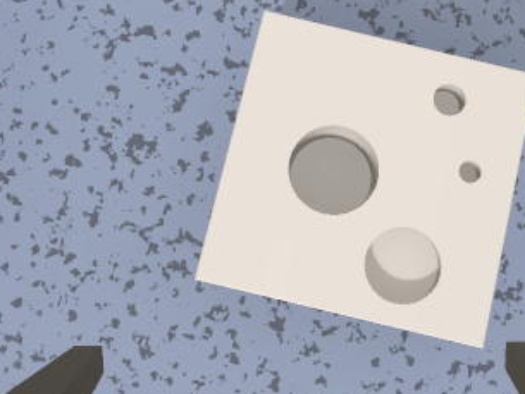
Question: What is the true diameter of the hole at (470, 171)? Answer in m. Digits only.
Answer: 0.008

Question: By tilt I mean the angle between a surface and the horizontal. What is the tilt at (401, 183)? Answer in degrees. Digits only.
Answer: 0

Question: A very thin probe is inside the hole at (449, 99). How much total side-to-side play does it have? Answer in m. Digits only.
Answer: 0.012

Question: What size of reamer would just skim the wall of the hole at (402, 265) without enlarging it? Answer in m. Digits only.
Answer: 0.028

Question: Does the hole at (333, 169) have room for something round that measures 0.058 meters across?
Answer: No.

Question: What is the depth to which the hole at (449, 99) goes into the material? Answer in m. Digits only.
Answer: 0.010

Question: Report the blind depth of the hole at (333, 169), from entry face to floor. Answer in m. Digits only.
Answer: 0.027

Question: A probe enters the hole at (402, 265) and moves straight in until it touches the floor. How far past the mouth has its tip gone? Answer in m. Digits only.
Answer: 0.006

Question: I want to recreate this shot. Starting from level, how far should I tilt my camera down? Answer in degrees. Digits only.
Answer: 84

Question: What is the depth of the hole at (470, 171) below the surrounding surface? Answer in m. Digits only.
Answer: 0.007

